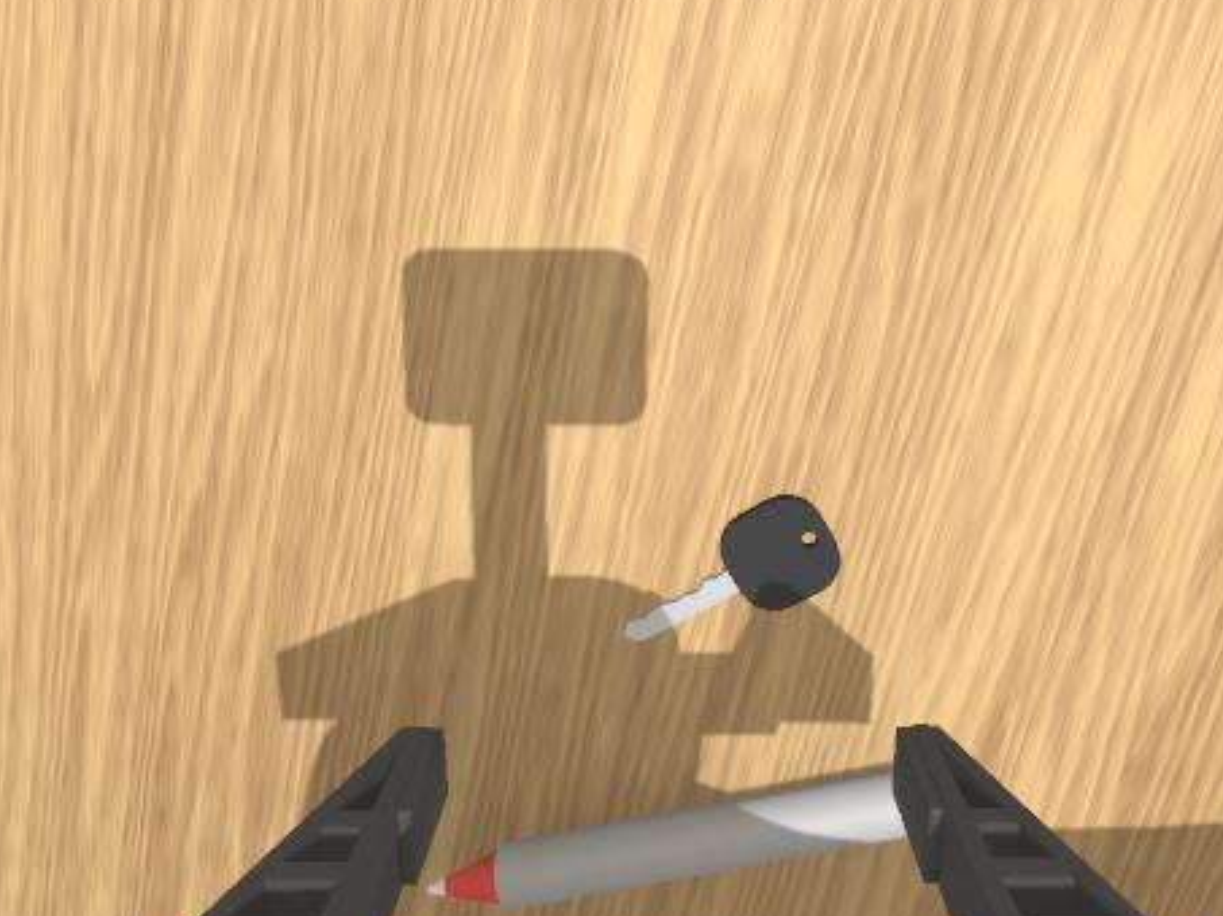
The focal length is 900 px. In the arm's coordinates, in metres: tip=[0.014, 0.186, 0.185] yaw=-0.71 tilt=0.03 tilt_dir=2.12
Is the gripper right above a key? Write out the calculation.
Key: at (757, 566)
Spot straight below the gripper: (681, 508)
Error right in the image: about 0.018 m
Error up in the image: about -0.013 m
Image right, in the arm's axes = (cos(yaw), sin(yaw)) = (cos(-0.71), sin(-0.71)) = (0.758, -0.652)
Image up, in the arm's axes = (-sin(yaw), cos(yaw)) = (0.652, 0.758)
Move = error right * image right + error up * image up = 0.018 * (0.758, -0.652) + (-0.013) * (0.652, 0.758) = (0.005, -0.022) m
Goal = tip + move = (0.014, 0.186) + (0.005, -0.022) = (0.019, 0.164) m
Length of the move = sqrt(0.005^2 + (-0.022)^2) = 0.023 m
Lined up (within 0.02 m)? 0.023 >= 0.02, so no
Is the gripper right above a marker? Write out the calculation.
Marker: at (681, 844)
Spot straight below the gripper: (681, 508)
Error right in the image: about 0.001 m
Error up in the image: about -0.082 m
Image right, in the arm's axes = (cos(yaw), sin(yaw)) = (cos(-0.71), sin(-0.71)) = (0.758, -0.652)
Image up, in the arm's axes = (-sin(yaw), cos(yaw)) = (0.652, 0.758)
Move = error right * image right + error up * image up = 0.001 * (0.758, -0.652) + (-0.082) * (0.652, 0.758) = (-0.053, -0.063) m
Goal = tip + move = (0.014, 0.186) + (-0.053, -0.063) = (-0.039, 0.123) m
Length of the move = sqrt((-0.053)^2 + (-0.063)^2) = 0.082 m
Lined up (within 0.02 m)? 0.082 >= 0.02, so no
